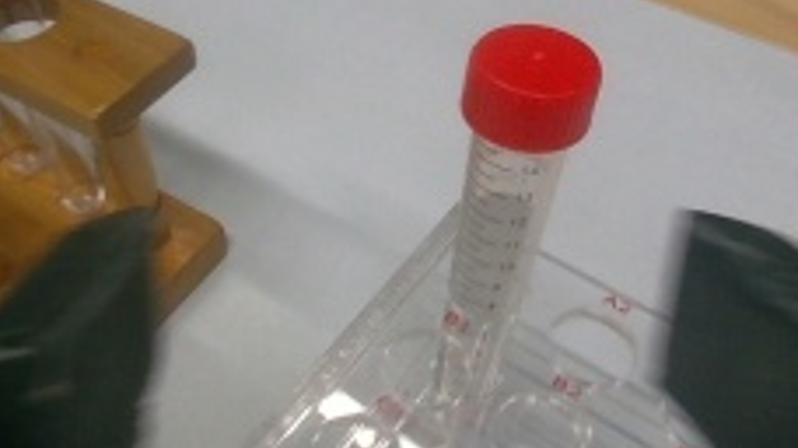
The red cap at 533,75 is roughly 1.9 centimeters across.
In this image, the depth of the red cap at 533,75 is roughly 11.6 centimeters.
